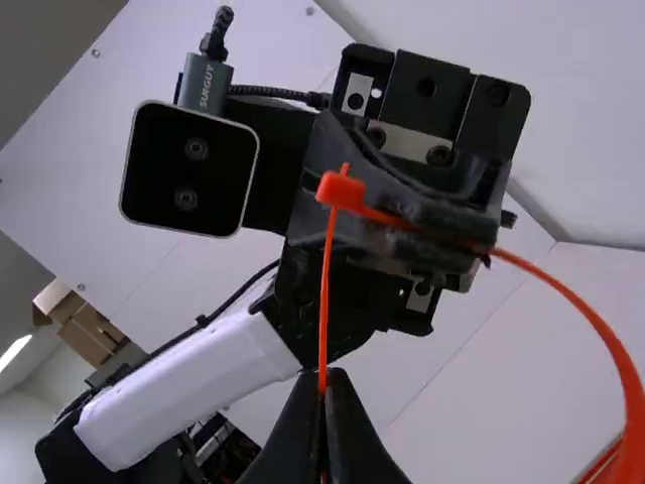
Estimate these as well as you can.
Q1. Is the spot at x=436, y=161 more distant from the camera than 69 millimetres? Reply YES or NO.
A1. YES

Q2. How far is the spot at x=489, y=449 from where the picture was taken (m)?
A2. about 0.603 metres

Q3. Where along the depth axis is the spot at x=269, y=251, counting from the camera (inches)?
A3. about 32.7 inches

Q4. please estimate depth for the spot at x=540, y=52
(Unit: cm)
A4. about 50.9 centimetres

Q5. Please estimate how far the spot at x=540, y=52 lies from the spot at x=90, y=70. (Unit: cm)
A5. about 81.0 centimetres

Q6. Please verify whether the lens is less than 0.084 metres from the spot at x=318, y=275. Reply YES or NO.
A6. NO

